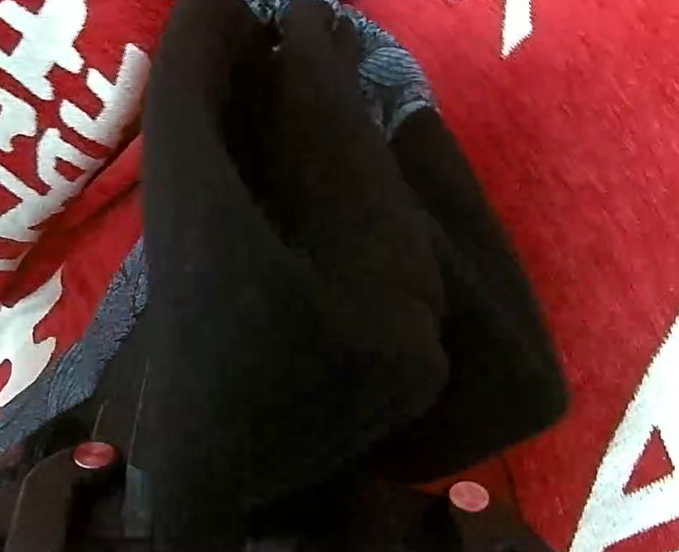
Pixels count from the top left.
more distant: the red blanket at pixel (x=626, y=160) or the spot at pixel (x=437, y=549):
the red blanket at pixel (x=626, y=160)
estimated depth of the spot at pixel (x=111, y=36):
239 millimetres
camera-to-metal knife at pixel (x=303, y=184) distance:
no metal knife visible
